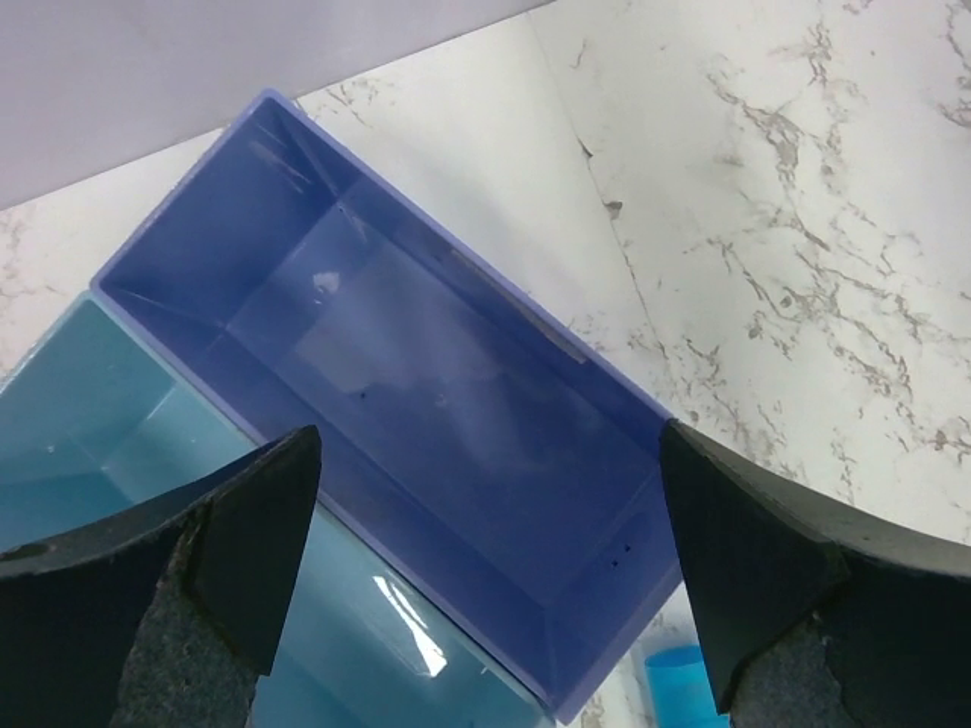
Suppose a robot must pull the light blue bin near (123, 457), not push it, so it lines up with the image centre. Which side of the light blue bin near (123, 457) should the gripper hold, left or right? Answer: Right
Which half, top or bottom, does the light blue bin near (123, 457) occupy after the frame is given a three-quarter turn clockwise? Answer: Bottom
